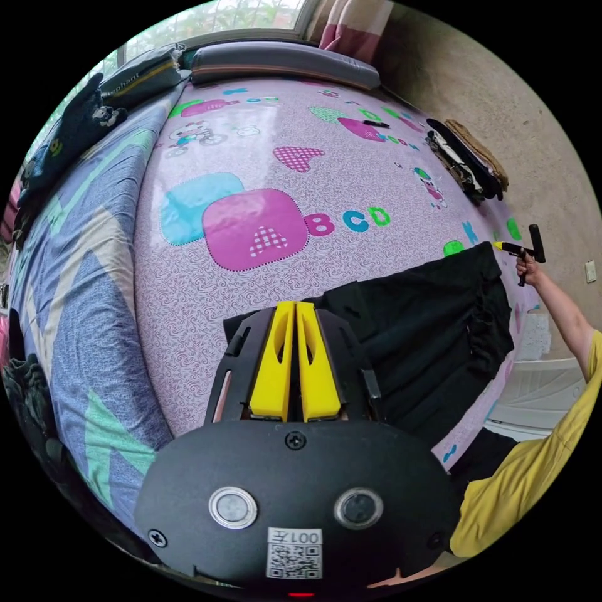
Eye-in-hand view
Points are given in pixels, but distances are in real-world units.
distance from the point at (x=342, y=276) to the point at (x=190, y=417) is roughly 30 cm
From where the picture was taken, the point at (x=344, y=444) is about 4 cm away.
In camera coordinates, the point at (x=185, y=287) has a depth of 21 cm.
In camera coordinates, the point at (x=342, y=276) has a depth of 26 cm.
